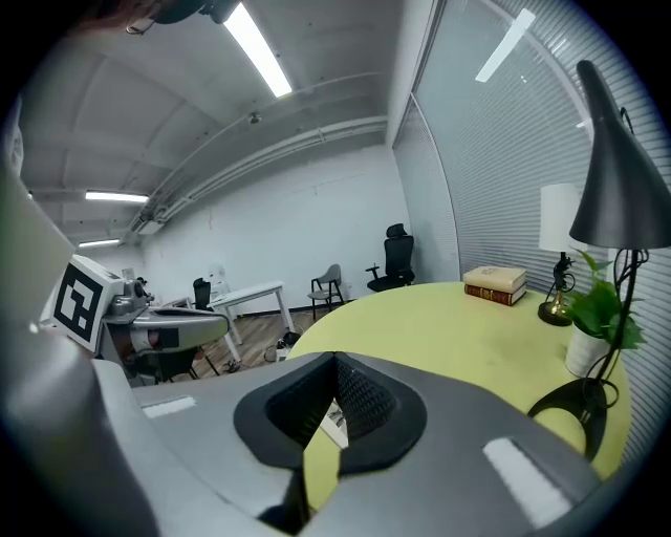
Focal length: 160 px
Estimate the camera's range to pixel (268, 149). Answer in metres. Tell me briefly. The camera is 1.97 m from pixel (268, 149).
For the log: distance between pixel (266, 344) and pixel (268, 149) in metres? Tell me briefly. Close to 2.86 m.
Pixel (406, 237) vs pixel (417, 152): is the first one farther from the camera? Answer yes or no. Yes
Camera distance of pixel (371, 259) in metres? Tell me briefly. 2.57 m or so.
